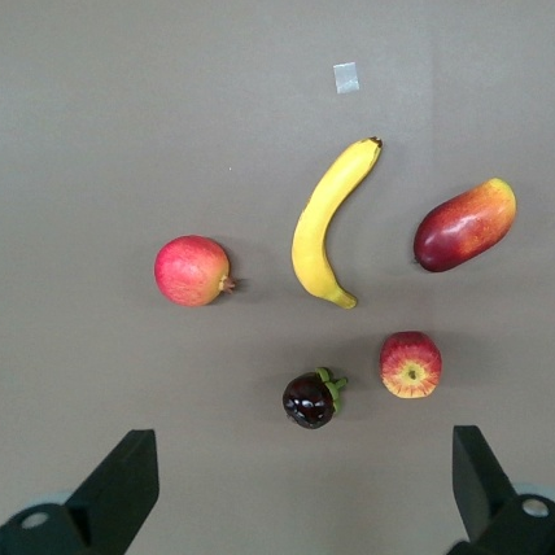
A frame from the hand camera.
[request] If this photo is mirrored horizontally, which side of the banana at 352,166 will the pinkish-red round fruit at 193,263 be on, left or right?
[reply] right
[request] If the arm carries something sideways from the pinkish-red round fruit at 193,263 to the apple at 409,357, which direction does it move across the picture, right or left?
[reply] right
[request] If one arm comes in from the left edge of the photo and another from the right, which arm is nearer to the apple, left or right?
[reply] right
